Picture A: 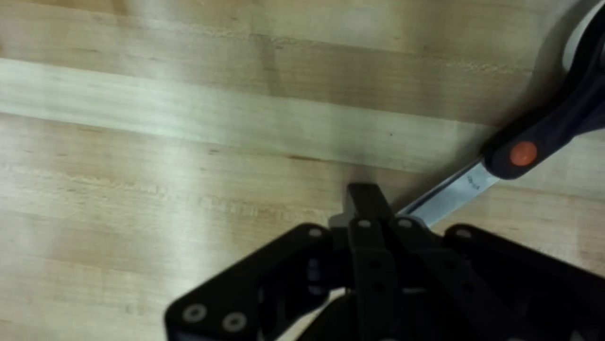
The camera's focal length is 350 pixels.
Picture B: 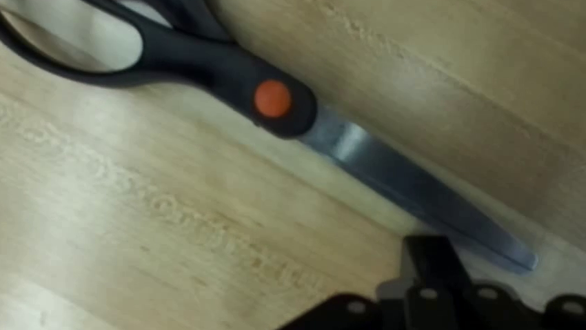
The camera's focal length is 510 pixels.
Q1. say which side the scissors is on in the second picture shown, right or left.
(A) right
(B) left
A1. B

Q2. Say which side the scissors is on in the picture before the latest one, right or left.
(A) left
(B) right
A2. B

